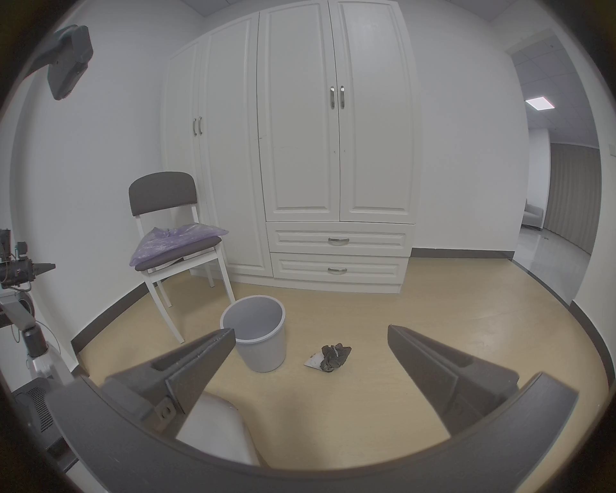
In this photo, of the spot at pixel (x=178, y=312) and the spot at pixel (x=419, y=152), the one closer to the camera is the spot at pixel (x=419, y=152).
Measured from the camera, the spot at pixel (x=288, y=185) is 80.1 cm away.
Between the spot at pixel (x=400, y=244) and the spot at pixel (x=277, y=287), the distance is 79.2 cm.
